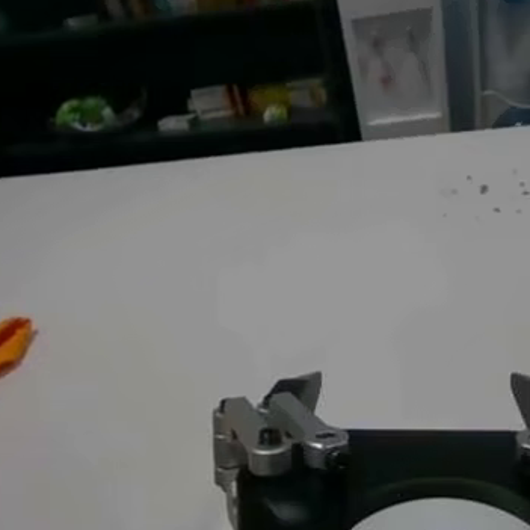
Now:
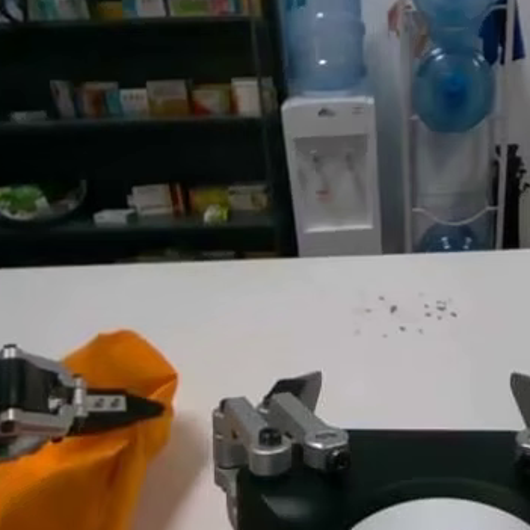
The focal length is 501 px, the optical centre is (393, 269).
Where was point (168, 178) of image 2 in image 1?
[225, 79]
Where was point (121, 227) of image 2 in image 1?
[184, 133]
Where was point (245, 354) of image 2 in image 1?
[321, 244]
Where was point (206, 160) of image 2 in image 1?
[260, 55]
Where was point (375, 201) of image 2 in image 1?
[442, 86]
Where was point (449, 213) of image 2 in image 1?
[524, 94]
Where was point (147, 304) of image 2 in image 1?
[214, 198]
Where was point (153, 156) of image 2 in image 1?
[206, 55]
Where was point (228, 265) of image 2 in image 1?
[294, 153]
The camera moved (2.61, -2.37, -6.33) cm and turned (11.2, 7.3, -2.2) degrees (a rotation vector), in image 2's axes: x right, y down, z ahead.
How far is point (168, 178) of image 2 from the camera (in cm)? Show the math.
Same point in image 1: (225, 79)
Lens distortion: small
Without the rotation = (225, 79) rotated by (-11.2, -7.3, 2.2) degrees = (168, 171)
Disparity in y = 171 - 178 = -7 px, too small to triangulate
Estimated depth: about 197.5 cm
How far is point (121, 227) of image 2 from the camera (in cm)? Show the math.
Same point in image 1: (184, 133)
Lens distortion: small
Without the rotation = (184, 133) rotated by (-11.2, -7.3, 2.2) degrees = (117, 220)
Disparity in y = 220 - 227 = -7 px, too small to triangulate
Estimated depth: about 180.2 cm
